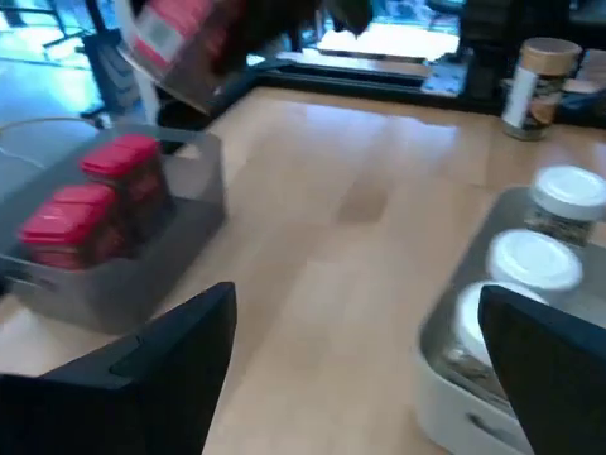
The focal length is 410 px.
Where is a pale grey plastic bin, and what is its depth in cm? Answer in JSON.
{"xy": [106, 297], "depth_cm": 29.3}
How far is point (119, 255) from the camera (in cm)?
35.2
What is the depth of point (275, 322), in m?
0.332
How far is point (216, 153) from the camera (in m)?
0.391
